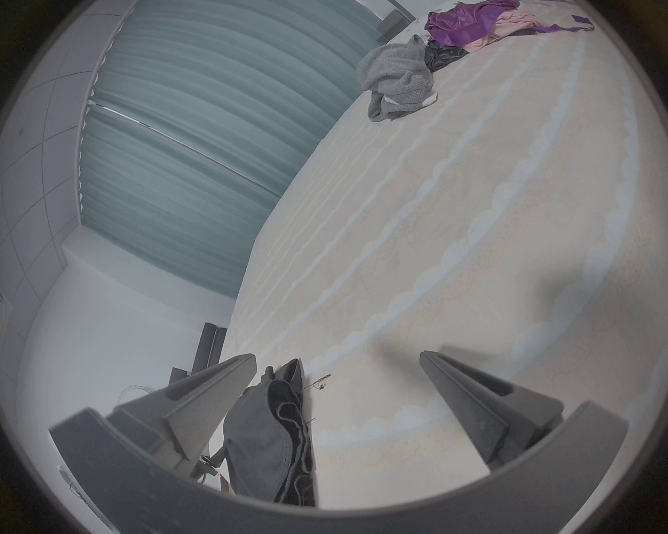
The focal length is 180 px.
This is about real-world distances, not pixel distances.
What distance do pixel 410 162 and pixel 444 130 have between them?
6.0cm

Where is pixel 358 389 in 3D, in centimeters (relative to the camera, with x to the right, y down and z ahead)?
(2.1, 10.0, 13.0)

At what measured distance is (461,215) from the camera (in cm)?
11.8

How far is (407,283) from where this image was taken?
0.455 ft

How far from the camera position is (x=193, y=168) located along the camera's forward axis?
1.16 meters

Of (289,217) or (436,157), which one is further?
(289,217)

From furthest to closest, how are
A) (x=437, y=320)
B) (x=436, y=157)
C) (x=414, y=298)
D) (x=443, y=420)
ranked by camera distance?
(x=436, y=157)
(x=414, y=298)
(x=437, y=320)
(x=443, y=420)

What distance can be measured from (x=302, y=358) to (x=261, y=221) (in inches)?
64.63

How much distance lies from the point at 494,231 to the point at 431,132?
16.9 centimetres

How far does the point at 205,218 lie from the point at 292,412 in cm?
189.2

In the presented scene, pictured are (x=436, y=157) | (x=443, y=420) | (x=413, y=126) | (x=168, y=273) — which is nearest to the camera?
(x=443, y=420)

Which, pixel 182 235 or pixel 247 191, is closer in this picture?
pixel 247 191

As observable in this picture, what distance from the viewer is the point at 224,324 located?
2006mm

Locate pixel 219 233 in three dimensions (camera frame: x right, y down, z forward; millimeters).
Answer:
(-1146, -345, 1614)

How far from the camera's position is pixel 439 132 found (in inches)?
6.56

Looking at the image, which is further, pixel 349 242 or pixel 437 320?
pixel 349 242

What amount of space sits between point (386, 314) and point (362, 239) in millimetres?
99

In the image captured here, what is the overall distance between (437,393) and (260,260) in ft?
2.54

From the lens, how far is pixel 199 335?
1.99m

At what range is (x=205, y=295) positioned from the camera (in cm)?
202.8

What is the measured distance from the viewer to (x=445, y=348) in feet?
0.31

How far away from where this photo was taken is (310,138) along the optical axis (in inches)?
47.22

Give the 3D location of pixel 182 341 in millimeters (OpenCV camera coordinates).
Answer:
(-1938, 950, 1794)
